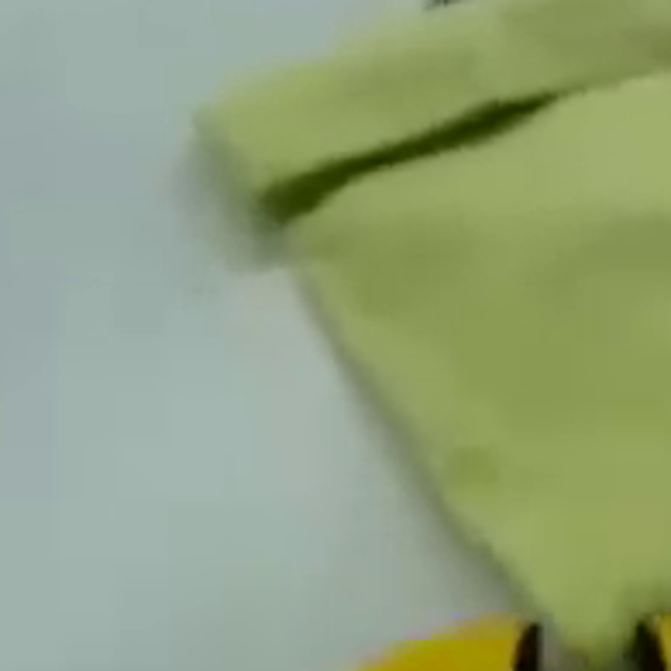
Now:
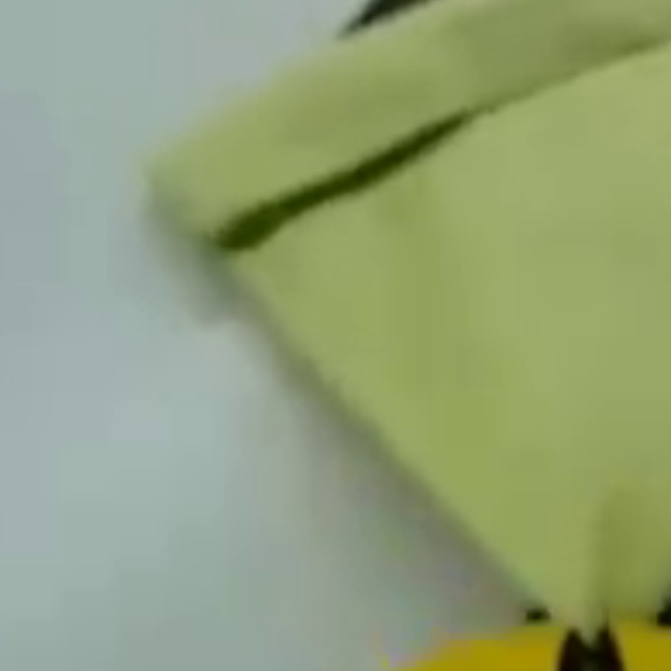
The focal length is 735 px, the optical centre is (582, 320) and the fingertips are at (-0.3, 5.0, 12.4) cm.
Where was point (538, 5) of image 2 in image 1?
[600, 3]
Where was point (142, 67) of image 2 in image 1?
[193, 40]
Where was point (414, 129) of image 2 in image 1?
[471, 108]
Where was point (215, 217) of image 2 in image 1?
[264, 172]
